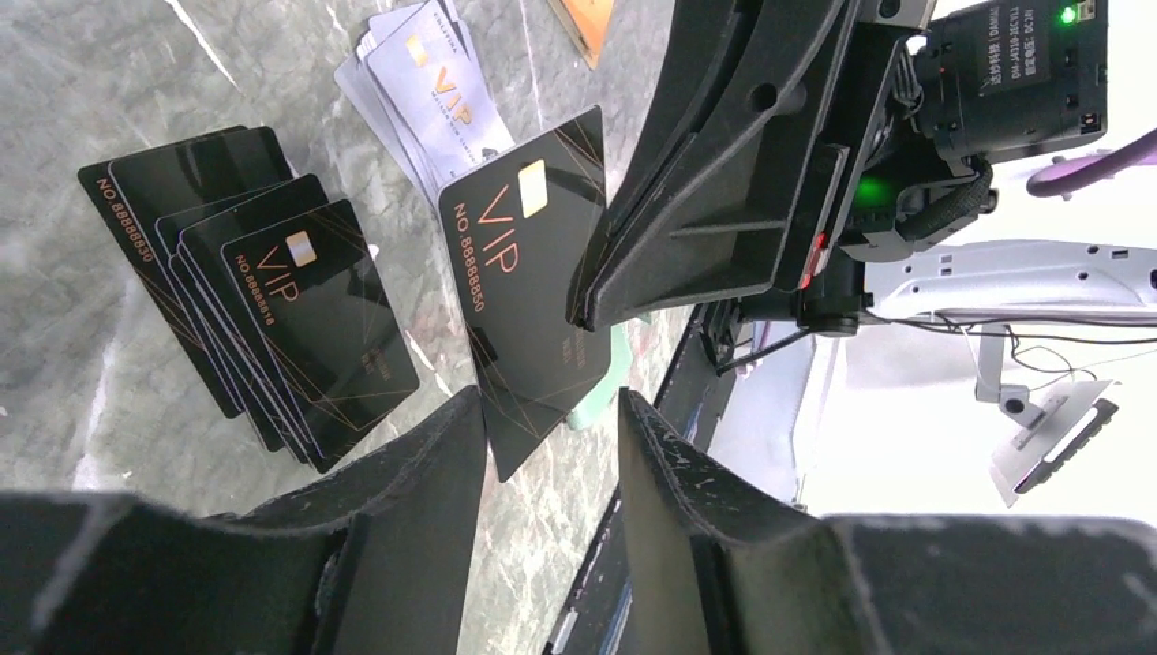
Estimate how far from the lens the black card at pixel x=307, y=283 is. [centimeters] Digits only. 21.2
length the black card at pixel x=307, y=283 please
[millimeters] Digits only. 87
